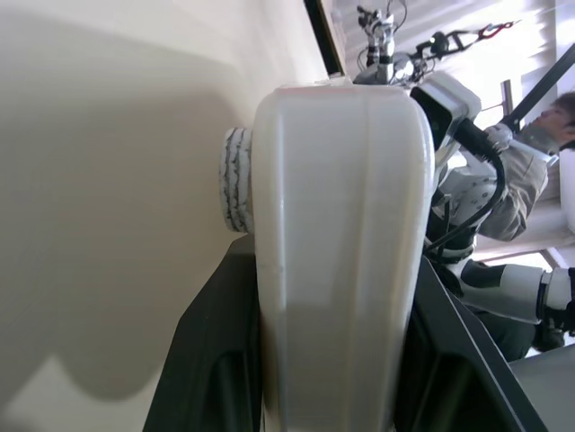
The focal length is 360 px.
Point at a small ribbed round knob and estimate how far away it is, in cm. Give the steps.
Position in the image: (236, 179)
Opposite edges: (234, 128), (236, 231)
Size in the image = sqrt((236 - 234)^2 + (231 - 128)^2) = 103 px
True size ≈ 2.0 cm
Depth = focal length * true size / size in the image = 360 * 2.0 / 103 = 7.0 cm
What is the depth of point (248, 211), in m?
0.064
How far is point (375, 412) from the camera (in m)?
0.061
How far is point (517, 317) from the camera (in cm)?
39.0
